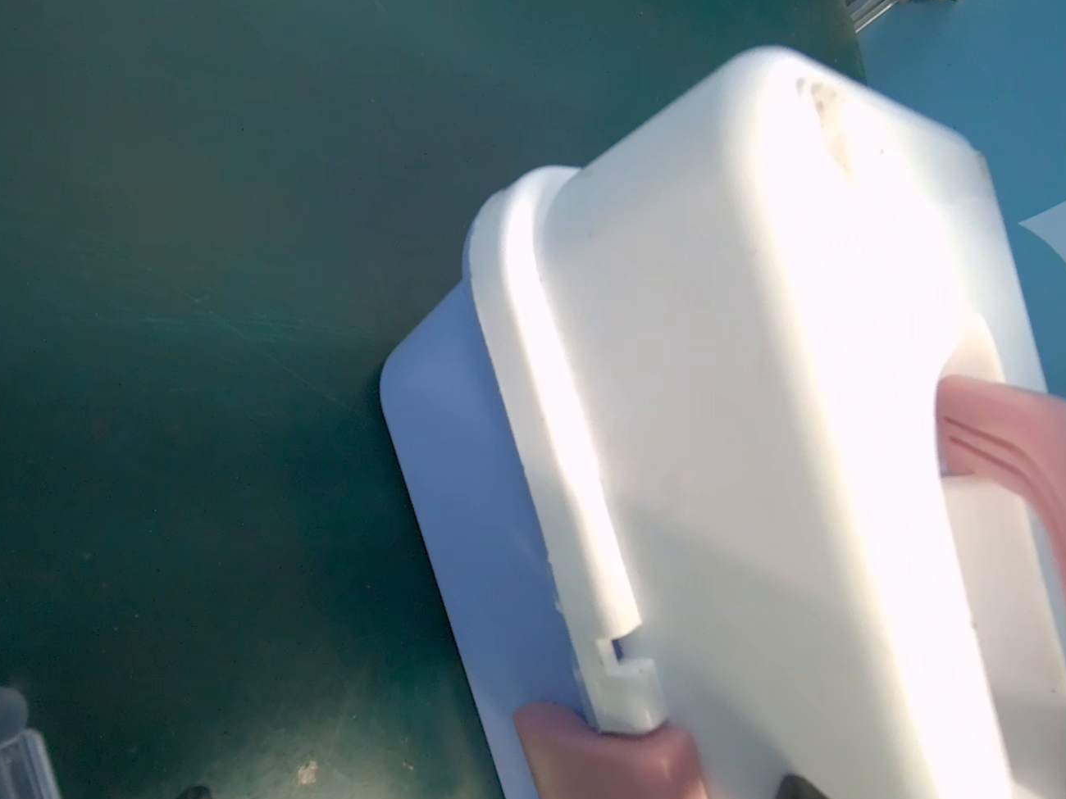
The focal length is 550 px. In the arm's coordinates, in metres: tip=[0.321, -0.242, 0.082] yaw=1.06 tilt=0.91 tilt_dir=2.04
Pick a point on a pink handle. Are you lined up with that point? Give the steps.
Pink handle: pixel (1022, 439)
Where the gripper would land if lowered straight down: (342, 731)
Error right in the picture ≈ 0.081 m
Error up in the picture ≈ 0.057 m
Picture right, in the arm's axes = (cos(yaw), sin(yaw)) = (cos(1.06), sin(1.06)) = (0.489, 0.872)
Picture up, in the arm's axes = (-sin(yaw), cos(yaw)) = (-0.872, 0.489)
Move = error right × picture right + error up × picture up = 0.081 × (0.489, 0.872) + 0.057 × (-0.872, 0.489) = (-0.010, 0.099) m
Goal = tip + move = (0.321, -0.242) + (-0.010, 0.099) = (0.311, -0.143) m
Length of the move = √((-0.010)² + 0.099²) = 0.100 m
Lined up (within 0.02 m)? 0.100 ≥ 0.02, so no
